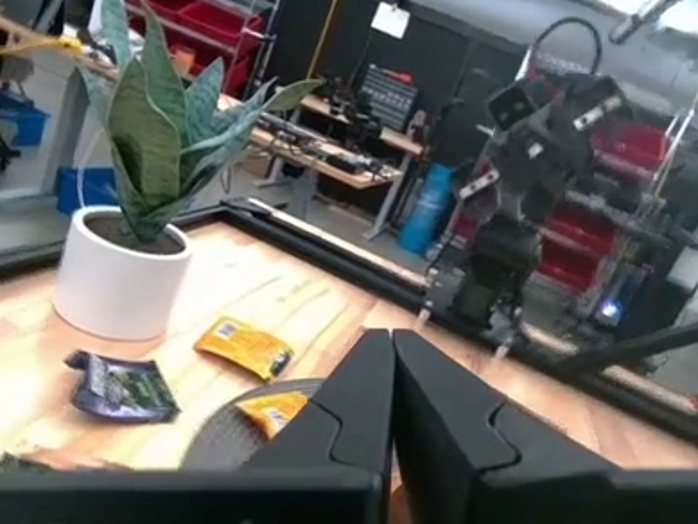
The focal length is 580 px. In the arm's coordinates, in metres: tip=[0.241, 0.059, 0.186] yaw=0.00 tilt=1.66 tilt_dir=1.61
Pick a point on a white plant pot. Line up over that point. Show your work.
White plant pot: pixel (117, 282)
Going straight down, the gripper lands: below the image
Offset right in the image ≈ -0.129 m
Offset up in the image ≈ 0.307 m
Image right, in the arm's axes = (cos(yaw), sin(yaw)) = (cos(0.00), sin(0.00)) = (1.000, 0.000)
Image up, in the arm's axes = (-sin(yaw), cos(yaw)) = (0.000, 1.000)
Move = offset right · image right + offset up · image up = -0.129 · (1.000, 0.000) + 0.307 · (0.000, 1.000) = (-0.129, 0.307) m
Goal = tip + move = (0.241, 0.059) + (-0.129, 0.307) = (0.112, 0.366) m
Length of the move = √((-0.129)² + 0.307²) = 0.333 m
Lined up before the move (within 0.02 m)? 0.333 ≥ 0.02, so no
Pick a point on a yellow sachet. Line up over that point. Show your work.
Yellow sachet: pixel (234, 340)
Going straight down, the gripper lands: below the image
Offset right in the image ≈ -0.034 m
Offset up in the image ≈ 0.356 m
Image right, in the arm's axes = (cos(yaw), sin(yaw)) = (cos(0.00), sin(0.00)) = (1.000, 0.000)
Image up, in the arm's axes = (-sin(yaw), cos(yaw)) = (0.000, 1.000)
Move = offset right · image right + offset up · image up = -0.034 · (1.000, 0.000) + 0.356 · (0.000, 1.000) = (-0.034, 0.356) m
Goal = tip + move = (0.241, 0.059) + (-0.034, 0.356) = (0.207, 0.415) m
Length of the move = √((-0.034)² + 0.356²) = 0.358 m
Lined up before the move (within 0.02 m)? 0.358 ≥ 0.02, so no
